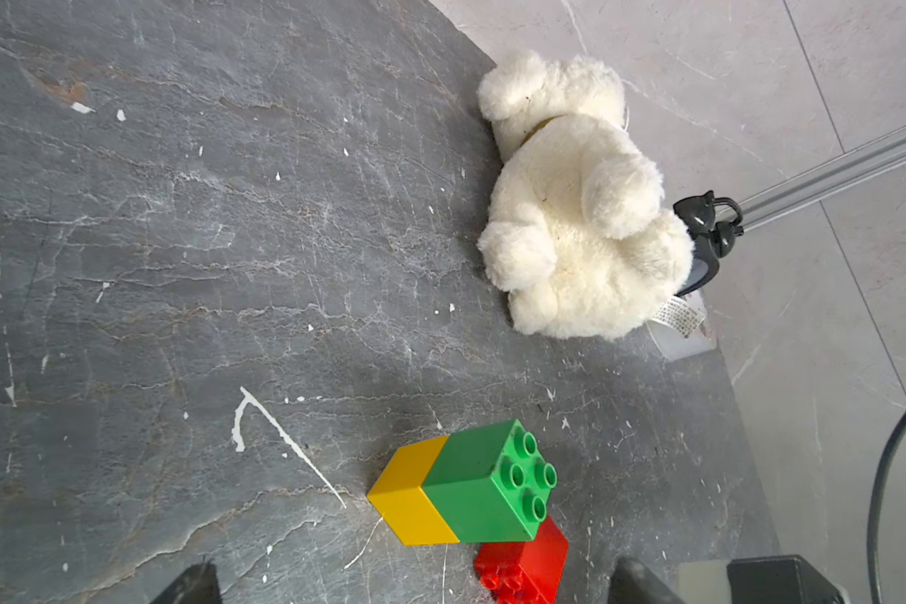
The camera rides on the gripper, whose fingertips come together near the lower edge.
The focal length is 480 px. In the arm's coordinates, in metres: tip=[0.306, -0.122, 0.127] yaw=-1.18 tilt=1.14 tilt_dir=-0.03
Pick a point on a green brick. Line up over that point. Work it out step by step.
Green brick: at (488, 481)
Spot straight below the gripper: (204, 603)
Error right in the image ≈ 0.072 m
Error up in the image ≈ 0.038 m
Image right, in the arm's axes = (cos(yaw), sin(yaw)) = (cos(-1.18), sin(-1.18)) = (0.381, -0.925)
Image up, in the arm's axes = (-sin(yaw), cos(yaw)) = (0.925, 0.381)
Move = error right × image right + error up × image up = 0.072 × (0.381, -0.925) + 0.038 × (0.925, 0.381) = (0.063, -0.052) m
New position = tip + move = (0.306, -0.122) + (0.063, -0.052) = (0.369, -0.174) m
Distance to move = √(0.063² + (-0.052)²) = 0.082 m
Lined up to begin with (within 0.02 m)? 0.082 ≥ 0.02, so no
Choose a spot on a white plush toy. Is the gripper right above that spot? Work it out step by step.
White plush toy: at (587, 251)
Spot straight below the gripper: (204, 603)
Error right in the image ≈ 0.202 m
Error up in the image ≈ 0.205 m
Image right, in the arm's axes = (cos(yaw), sin(yaw)) = (cos(-1.18), sin(-1.18)) = (0.381, -0.925)
Image up, in the arm's axes = (-sin(yaw), cos(yaw)) = (0.925, 0.381)
Move = error right × image right + error up × image up = 0.202 × (0.381, -0.925) + 0.205 × (0.925, 0.381) = (0.267, -0.109) m
New position = tip + move = (0.306, -0.122) + (0.267, -0.109) = (0.573, -0.231) m
Distance to move = √(0.267² + (-0.109)²) = 0.288 m
Lined up (within 0.02 m)? 0.288 ≥ 0.02, so no
